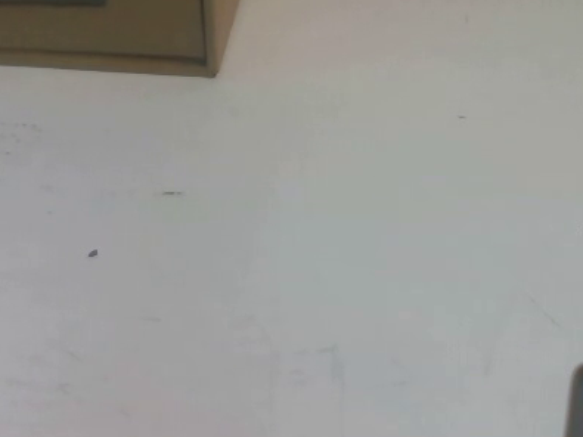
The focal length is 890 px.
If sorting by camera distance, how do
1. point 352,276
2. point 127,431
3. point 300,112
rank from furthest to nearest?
point 300,112 > point 352,276 > point 127,431

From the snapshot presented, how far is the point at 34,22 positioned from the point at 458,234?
0.761ft

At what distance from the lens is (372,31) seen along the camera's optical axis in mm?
486

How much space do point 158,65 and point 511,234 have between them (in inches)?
7.80

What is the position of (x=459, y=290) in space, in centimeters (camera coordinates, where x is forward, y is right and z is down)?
(32.8, 6.2, 2.6)

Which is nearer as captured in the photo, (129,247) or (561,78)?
(129,247)

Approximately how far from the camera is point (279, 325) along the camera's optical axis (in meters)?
0.31

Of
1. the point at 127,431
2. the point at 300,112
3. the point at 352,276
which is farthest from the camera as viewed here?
the point at 300,112

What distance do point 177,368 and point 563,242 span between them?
0.16m

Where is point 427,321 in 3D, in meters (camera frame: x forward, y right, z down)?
(0.316, 0.048, 0.037)

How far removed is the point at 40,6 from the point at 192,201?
138 millimetres

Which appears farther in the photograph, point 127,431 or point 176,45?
point 176,45

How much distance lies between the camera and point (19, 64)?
1.492 feet

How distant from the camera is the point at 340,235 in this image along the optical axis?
353 millimetres

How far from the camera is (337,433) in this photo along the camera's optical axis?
277 millimetres

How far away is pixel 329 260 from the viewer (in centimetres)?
34.1

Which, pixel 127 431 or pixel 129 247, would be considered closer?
pixel 127 431

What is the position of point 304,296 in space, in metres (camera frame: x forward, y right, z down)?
(0.325, 0.005, 0.028)

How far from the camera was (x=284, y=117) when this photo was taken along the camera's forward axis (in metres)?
0.42

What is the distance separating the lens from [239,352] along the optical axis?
30.4 cm

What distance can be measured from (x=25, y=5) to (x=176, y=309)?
0.20 metres

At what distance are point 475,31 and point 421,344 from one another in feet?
0.77

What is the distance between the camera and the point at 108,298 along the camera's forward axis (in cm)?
32.5
